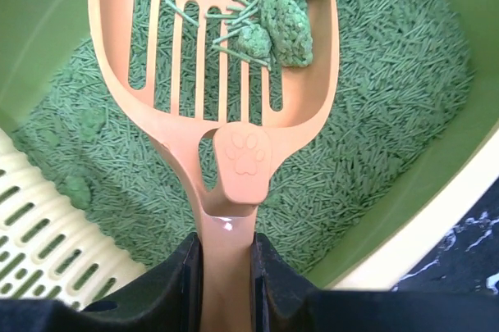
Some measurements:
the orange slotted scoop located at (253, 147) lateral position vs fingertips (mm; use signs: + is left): -10
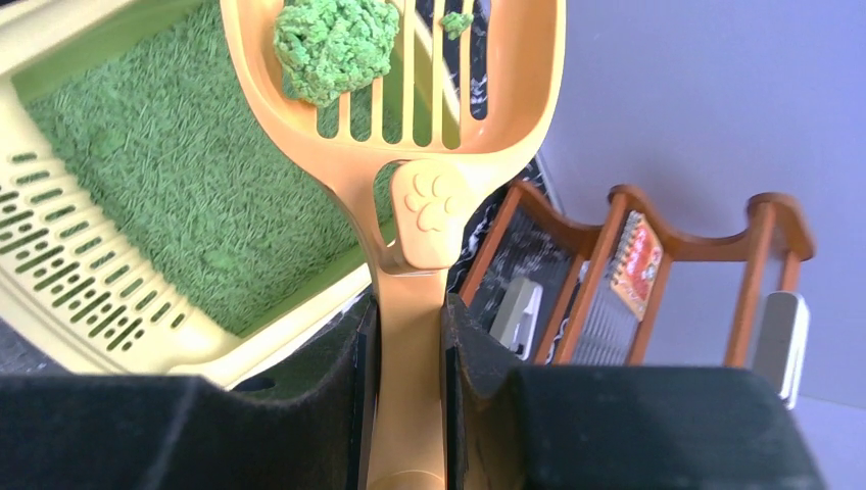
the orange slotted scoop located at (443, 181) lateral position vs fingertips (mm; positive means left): -10
